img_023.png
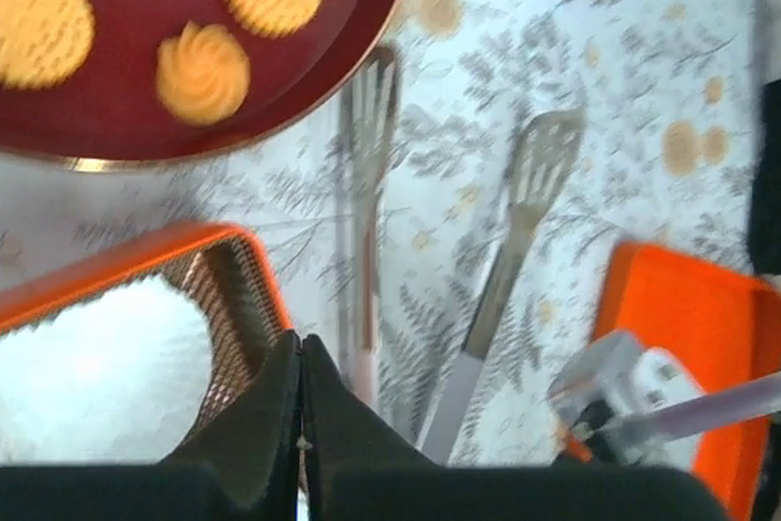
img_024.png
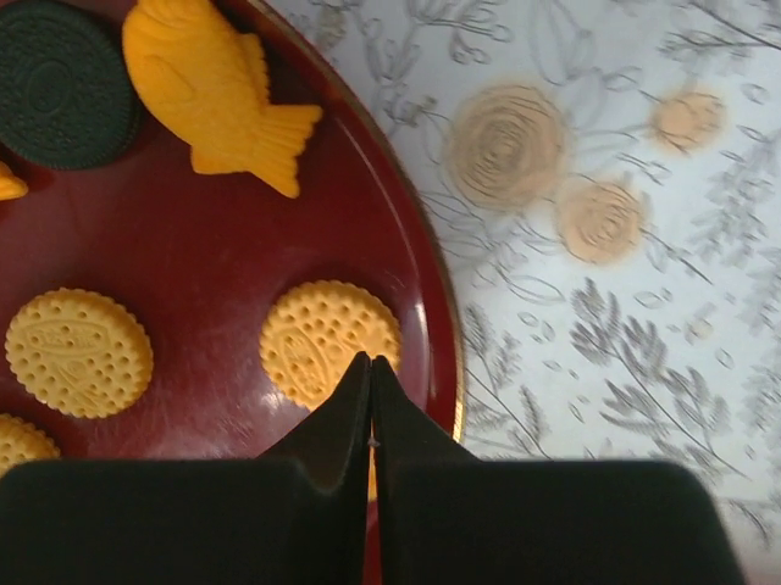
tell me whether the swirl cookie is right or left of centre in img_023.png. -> Left.
